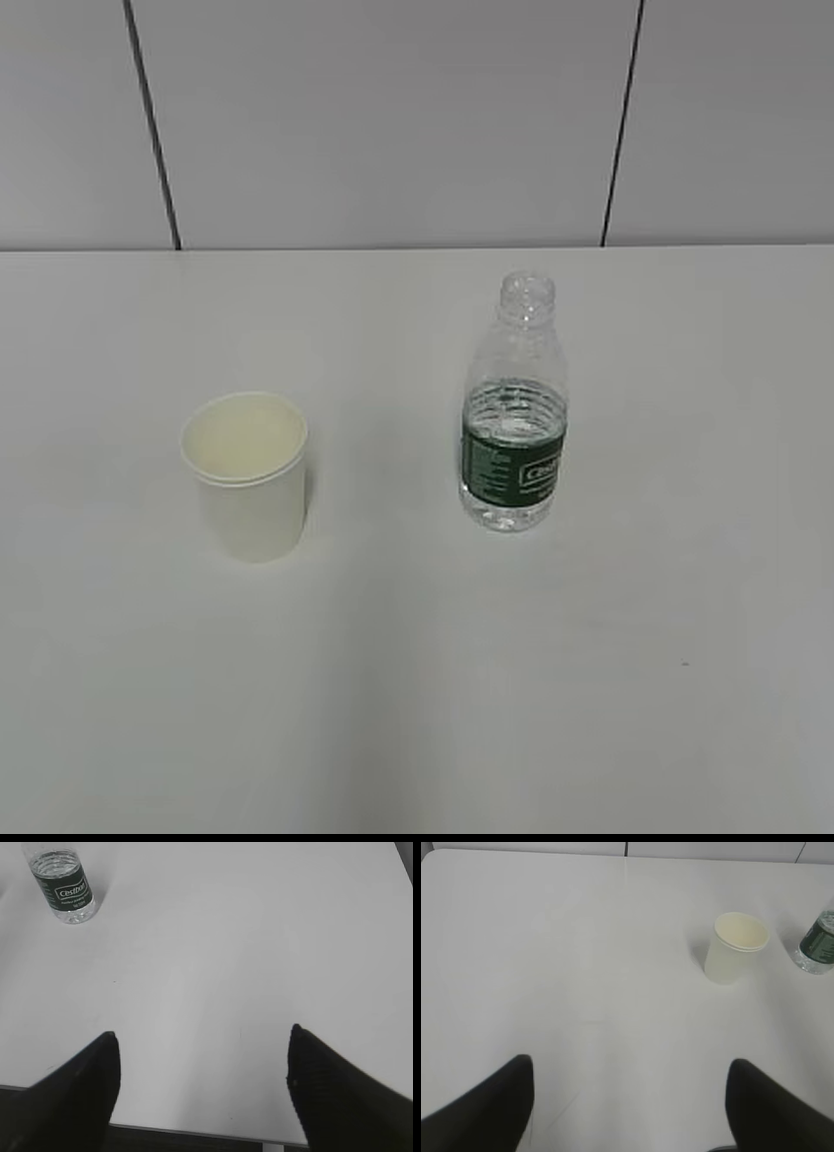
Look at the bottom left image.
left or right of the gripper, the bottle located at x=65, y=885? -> left
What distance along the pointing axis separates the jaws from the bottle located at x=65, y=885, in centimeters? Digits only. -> 32
